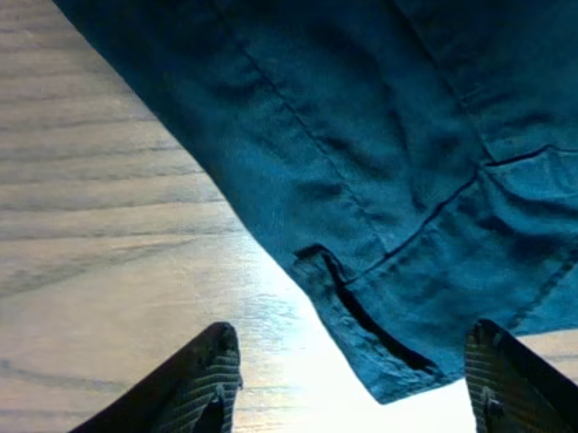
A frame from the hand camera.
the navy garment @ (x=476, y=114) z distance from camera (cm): 10
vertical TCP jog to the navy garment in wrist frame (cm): up by 4
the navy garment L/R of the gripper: right
